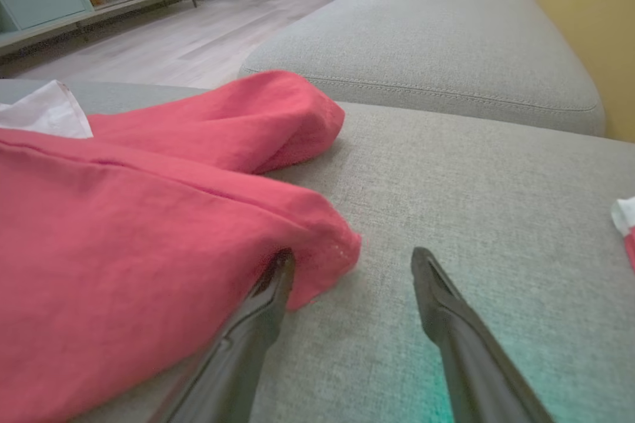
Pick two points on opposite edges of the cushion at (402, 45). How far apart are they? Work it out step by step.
Physical span ≈ 47.1 cm
Opposite edges: (284, 29), (585, 70)
Span in pixels = √((585 - 284)² + (70 - 29)²) = 304 px
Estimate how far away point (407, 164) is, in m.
0.177
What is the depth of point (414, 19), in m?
0.477
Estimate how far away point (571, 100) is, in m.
0.349
